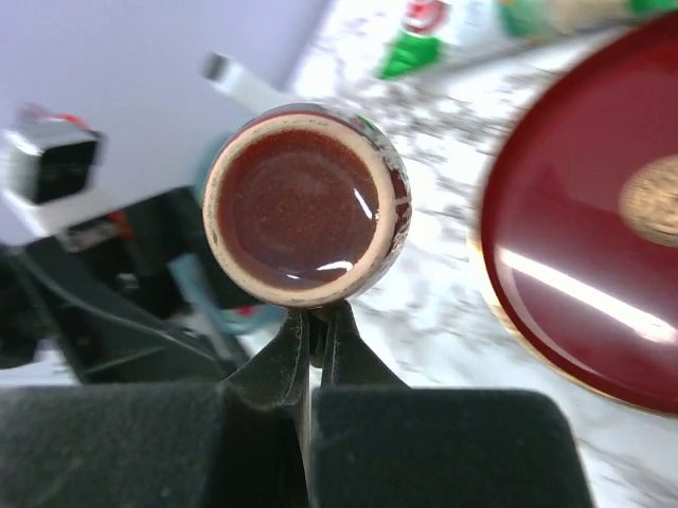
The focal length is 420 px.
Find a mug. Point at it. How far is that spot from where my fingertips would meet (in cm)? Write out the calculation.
Where the fingertips would meet: at (324, 311), depth ≈ 14.9 cm
Mug: at (307, 205), depth ≈ 10.9 cm
Ahead = object depth - fingertip depth = 10.9 - 14.9 = -4.0 cm
Right of the fingertips ≈ -0.3 cm
Down from the fingertips ≈ -3.3 cm
Total distance = √(ahead² + right² + down²) = √((-4.0)² + (-0.3)² + (-3.3)²) = 5.2 cm
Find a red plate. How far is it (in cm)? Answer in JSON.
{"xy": [577, 237], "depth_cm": 33.8}
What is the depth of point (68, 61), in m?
0.604
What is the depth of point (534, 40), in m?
0.399
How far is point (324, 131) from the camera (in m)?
0.101
